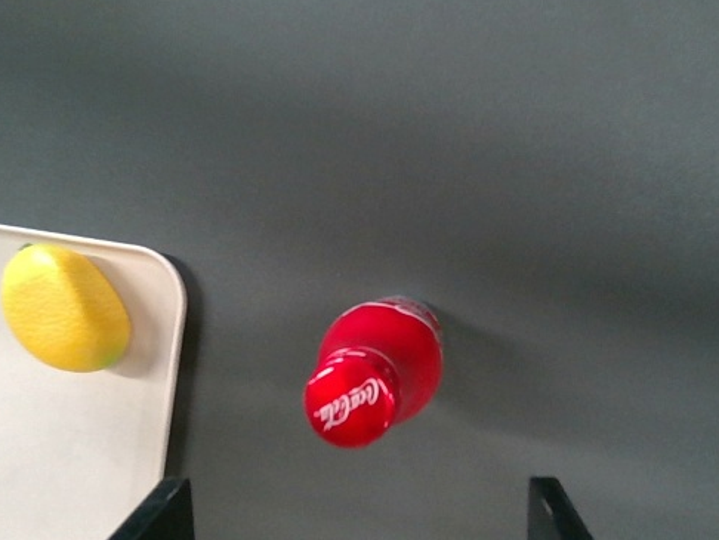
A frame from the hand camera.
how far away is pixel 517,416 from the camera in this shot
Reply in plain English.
Roughly 13.1 inches.

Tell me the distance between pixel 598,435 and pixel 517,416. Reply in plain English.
It's about 1.9 inches.

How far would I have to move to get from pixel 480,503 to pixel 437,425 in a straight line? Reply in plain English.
About 2.1 inches, straight-line.

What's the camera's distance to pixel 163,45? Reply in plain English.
14.5 inches, roughly.

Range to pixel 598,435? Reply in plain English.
I'd estimate 12.9 inches.

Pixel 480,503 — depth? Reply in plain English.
Roughly 13.2 inches from the viewpoint.

